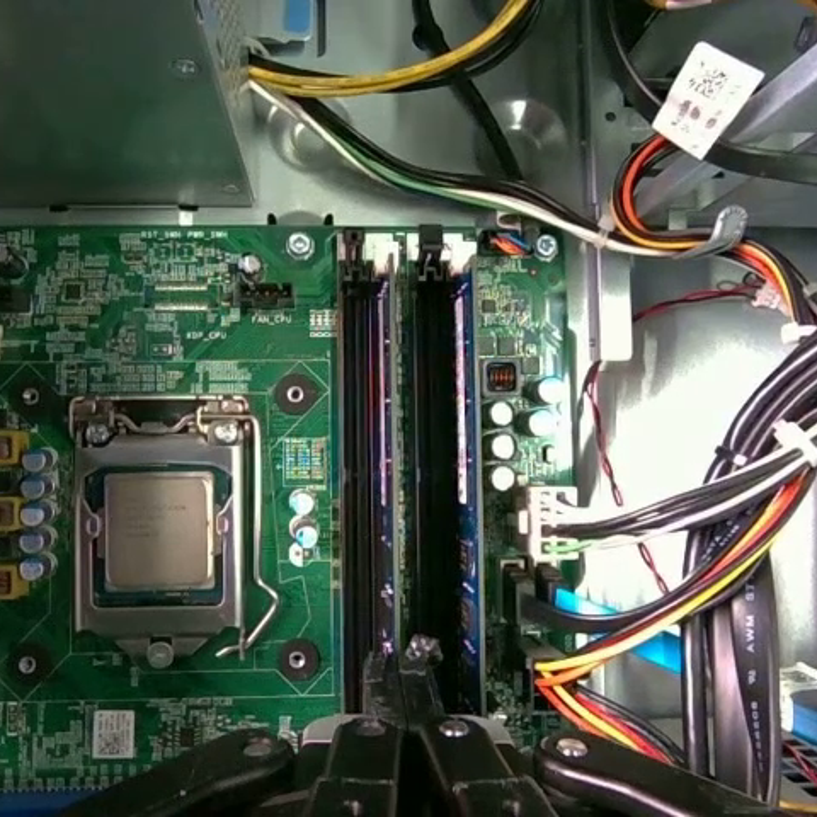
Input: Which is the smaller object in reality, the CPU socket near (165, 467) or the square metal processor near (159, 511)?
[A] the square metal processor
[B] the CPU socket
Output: [A]
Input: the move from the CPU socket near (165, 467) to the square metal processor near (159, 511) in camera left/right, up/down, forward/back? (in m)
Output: Left by 0.001 m, down by 0.012 m, back by 0.002 m.
